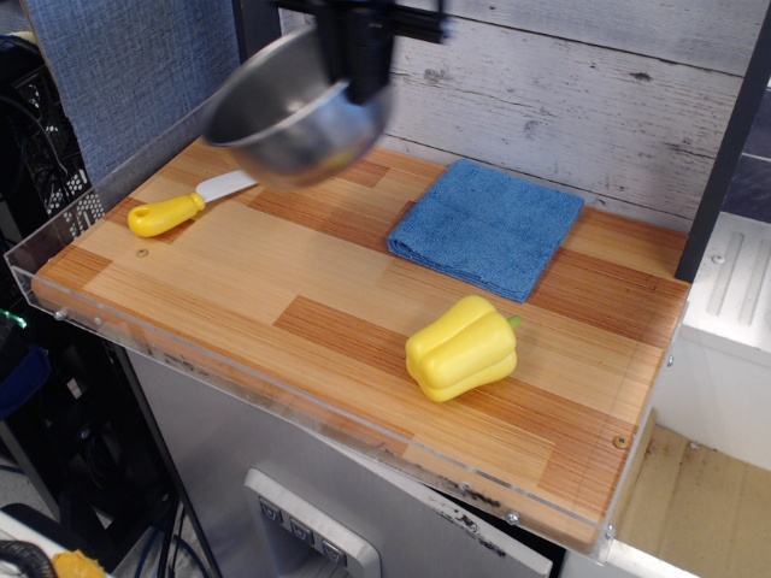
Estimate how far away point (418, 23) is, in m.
0.337
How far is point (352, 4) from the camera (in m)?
0.352
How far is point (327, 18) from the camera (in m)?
0.353
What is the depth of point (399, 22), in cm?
34.3
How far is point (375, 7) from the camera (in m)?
0.338
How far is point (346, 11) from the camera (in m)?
0.356
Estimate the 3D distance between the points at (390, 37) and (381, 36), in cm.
0.9
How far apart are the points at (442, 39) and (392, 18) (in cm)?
2.6
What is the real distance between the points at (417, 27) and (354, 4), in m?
0.036
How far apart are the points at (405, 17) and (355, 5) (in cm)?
2.8
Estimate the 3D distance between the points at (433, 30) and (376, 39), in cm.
2.9
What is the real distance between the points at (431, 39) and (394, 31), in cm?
2.0
